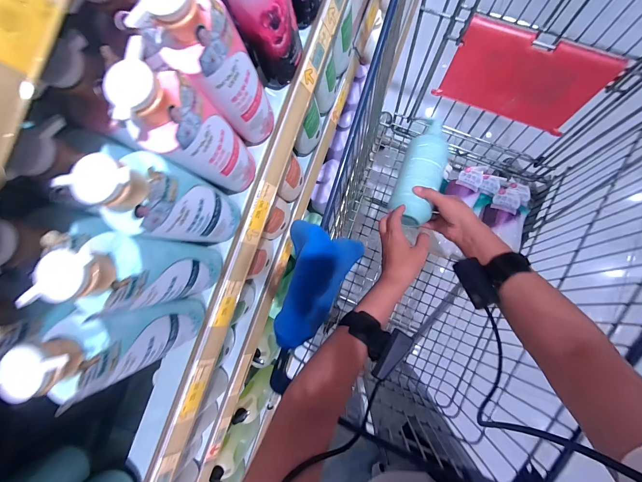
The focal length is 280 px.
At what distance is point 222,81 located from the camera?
304 mm

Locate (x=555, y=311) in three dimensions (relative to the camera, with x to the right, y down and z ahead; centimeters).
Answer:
(28.0, 8.4, 33.4)

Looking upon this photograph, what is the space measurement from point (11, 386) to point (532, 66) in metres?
0.823

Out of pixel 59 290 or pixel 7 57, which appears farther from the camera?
pixel 59 290

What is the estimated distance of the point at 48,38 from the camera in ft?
0.635

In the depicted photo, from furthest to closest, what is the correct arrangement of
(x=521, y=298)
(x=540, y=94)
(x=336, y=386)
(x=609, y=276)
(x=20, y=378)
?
(x=540, y=94) → (x=609, y=276) → (x=521, y=298) → (x=336, y=386) → (x=20, y=378)

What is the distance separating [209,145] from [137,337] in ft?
0.737

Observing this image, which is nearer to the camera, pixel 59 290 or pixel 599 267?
pixel 59 290

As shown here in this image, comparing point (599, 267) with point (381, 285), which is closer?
point (381, 285)

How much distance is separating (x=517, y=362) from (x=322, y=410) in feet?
1.323

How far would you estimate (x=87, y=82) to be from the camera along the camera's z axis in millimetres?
265

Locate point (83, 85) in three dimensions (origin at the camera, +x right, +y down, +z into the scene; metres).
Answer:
(-0.223, -0.146, 0.264)

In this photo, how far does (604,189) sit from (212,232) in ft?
2.320

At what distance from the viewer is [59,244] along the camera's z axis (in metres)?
0.262

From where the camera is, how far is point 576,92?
1.711ft

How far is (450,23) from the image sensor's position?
1.674 feet

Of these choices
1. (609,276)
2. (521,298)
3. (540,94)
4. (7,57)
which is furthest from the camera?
(540,94)

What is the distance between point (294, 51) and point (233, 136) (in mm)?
187

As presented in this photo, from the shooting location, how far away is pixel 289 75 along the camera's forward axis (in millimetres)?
466

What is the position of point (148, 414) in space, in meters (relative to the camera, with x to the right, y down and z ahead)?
(-0.288, 0.289, 0.470)

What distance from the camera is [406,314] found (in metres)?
0.717

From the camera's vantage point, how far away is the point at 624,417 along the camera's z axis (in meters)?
0.238

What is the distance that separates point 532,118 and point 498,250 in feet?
1.255
